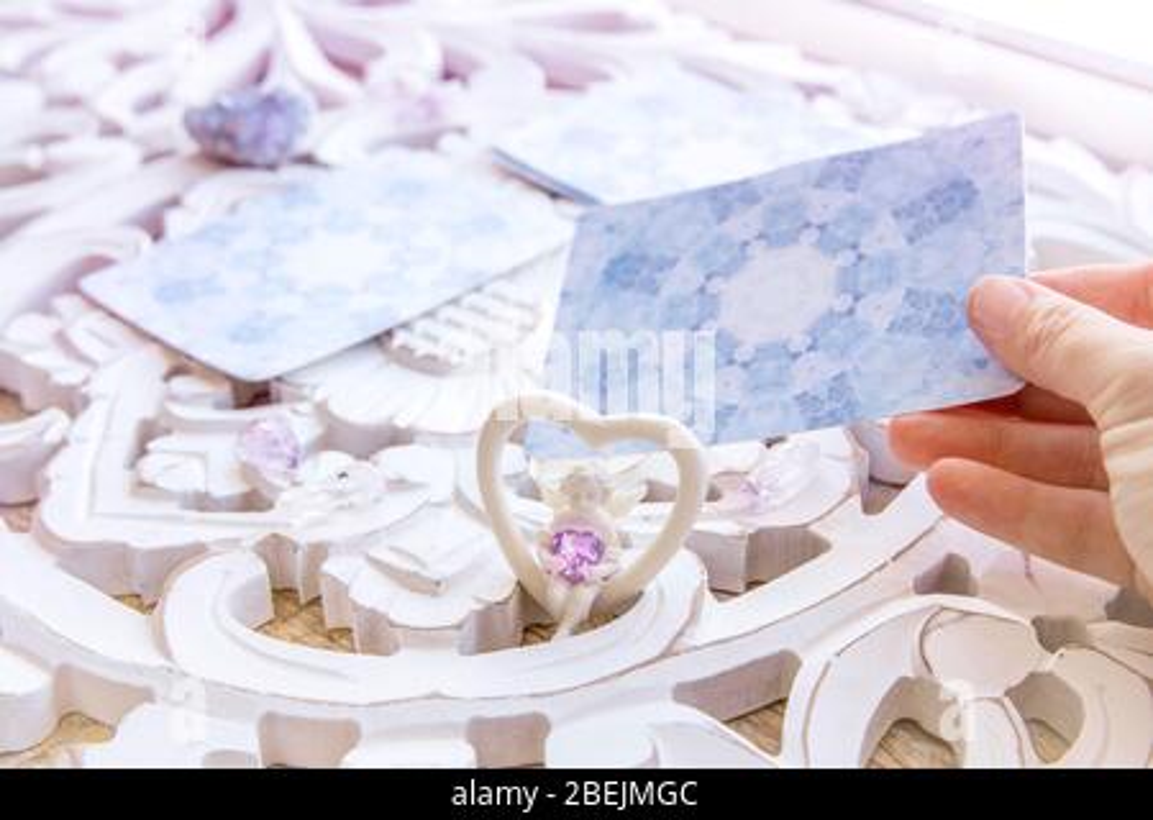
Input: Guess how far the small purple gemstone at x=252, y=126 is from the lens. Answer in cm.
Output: about 74.4 centimeters
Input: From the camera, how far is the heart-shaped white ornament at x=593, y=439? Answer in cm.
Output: about 52.3 centimeters
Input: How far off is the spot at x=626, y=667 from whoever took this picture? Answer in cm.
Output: about 53.4 centimeters
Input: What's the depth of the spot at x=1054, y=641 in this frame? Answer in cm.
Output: about 55.2 centimeters
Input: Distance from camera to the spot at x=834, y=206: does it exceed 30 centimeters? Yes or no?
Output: yes
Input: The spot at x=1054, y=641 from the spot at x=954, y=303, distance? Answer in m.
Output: about 0.088 meters
